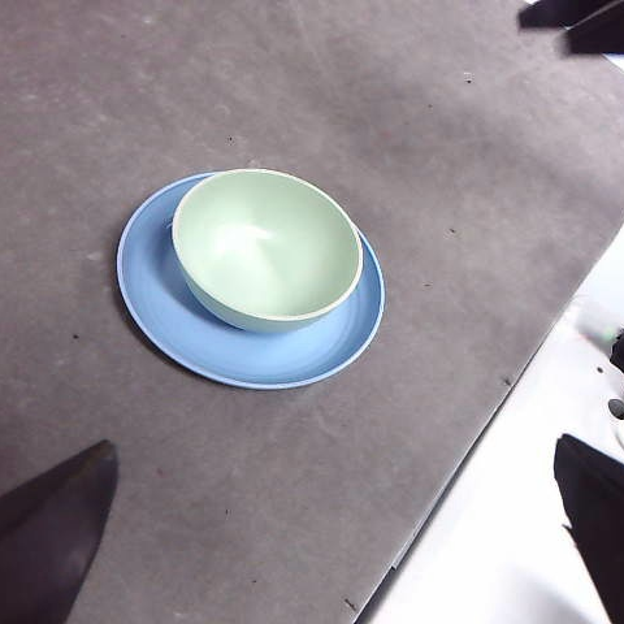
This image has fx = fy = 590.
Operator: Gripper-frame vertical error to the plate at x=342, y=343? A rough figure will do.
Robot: For the arm to point straight at the plate at x=342, y=343, its up/down shift in the gripper frame is 11 centimetres down.
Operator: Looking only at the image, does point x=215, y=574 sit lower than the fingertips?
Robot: Yes.
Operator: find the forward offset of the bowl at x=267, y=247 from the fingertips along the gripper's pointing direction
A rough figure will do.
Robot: Estimated 36 centimetres.
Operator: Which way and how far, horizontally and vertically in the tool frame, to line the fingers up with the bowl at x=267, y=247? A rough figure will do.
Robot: In the gripper's own frame, pointing the fingers straight at the bowl at x=267, y=247 calls for a shift of 6 centimetres left and 5 centimetres down.
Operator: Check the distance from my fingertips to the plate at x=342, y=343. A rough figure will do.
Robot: The fingertips are 33 centimetres from the plate at x=342, y=343.
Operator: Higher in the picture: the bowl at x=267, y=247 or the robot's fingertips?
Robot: The bowl at x=267, y=247 is higher in the picture.
